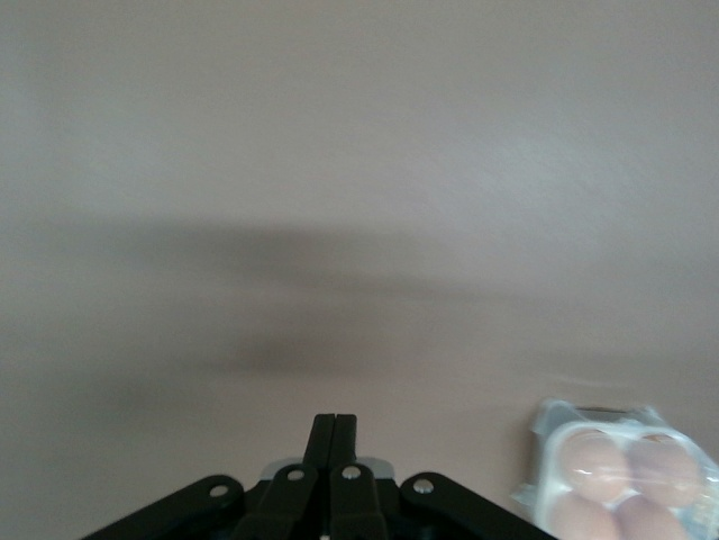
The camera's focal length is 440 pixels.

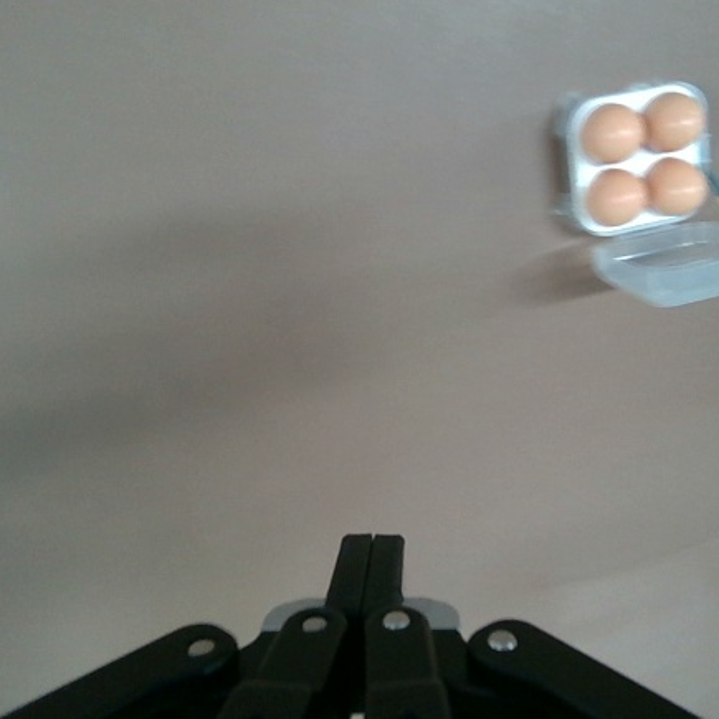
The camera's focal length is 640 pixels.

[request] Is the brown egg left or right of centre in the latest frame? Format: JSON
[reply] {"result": "right"}
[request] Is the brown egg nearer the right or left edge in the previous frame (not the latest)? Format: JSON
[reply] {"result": "right"}
